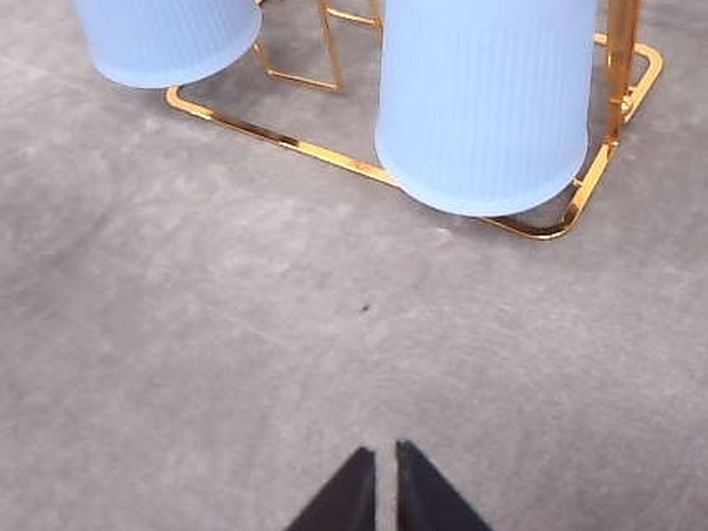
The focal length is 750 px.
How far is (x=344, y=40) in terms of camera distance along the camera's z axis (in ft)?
1.359

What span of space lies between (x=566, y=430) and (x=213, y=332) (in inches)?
5.75

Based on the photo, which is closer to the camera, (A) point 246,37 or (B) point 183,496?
(B) point 183,496

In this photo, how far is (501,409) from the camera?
0.883 ft

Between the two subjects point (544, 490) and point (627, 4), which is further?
point (627, 4)

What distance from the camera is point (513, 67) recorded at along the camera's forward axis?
0.234 m

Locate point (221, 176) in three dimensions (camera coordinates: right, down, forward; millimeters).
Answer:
(-64, -43, 367)

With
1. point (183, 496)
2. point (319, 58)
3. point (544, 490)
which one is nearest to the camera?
point (544, 490)

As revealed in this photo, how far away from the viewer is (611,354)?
0.275 metres

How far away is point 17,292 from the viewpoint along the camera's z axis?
344 mm

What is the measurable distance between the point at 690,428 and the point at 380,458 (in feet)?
0.354

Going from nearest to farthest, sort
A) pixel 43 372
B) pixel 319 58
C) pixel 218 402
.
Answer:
pixel 218 402
pixel 43 372
pixel 319 58

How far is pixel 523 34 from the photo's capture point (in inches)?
8.90

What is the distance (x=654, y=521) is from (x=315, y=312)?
0.148 meters

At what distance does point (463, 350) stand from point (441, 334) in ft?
0.037

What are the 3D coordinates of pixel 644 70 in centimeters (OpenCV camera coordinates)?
(13.9, -9.3, 35.9)

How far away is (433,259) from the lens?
1.033 ft

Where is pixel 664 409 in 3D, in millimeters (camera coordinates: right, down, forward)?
(109, 50, 258)

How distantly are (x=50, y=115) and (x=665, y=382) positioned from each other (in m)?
0.339

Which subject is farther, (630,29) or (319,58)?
(319,58)

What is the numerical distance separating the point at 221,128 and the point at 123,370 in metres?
0.140

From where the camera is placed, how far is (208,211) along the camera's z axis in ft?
1.163

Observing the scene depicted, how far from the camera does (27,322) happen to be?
33.3cm
